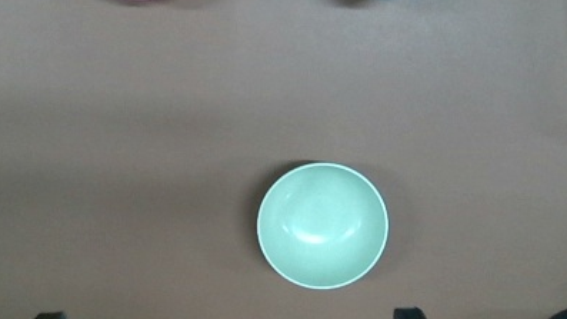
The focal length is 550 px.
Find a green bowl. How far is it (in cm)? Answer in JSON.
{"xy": [324, 221], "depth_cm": 61.9}
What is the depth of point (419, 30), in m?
0.59
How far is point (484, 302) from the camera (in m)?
0.63
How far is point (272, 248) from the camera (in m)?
0.59
